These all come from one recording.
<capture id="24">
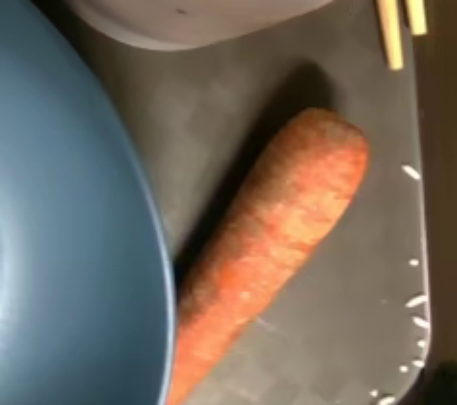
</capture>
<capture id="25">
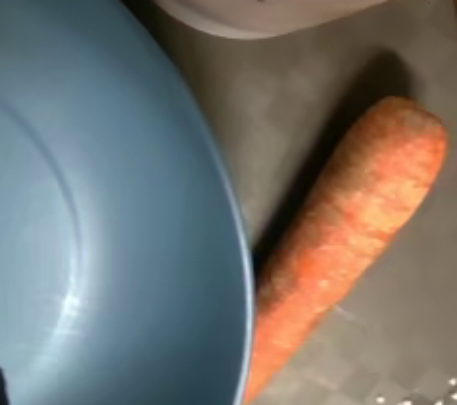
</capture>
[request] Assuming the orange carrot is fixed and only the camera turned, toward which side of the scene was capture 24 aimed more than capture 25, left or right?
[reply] right
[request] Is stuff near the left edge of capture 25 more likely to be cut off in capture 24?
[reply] yes
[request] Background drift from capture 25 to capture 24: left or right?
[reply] left
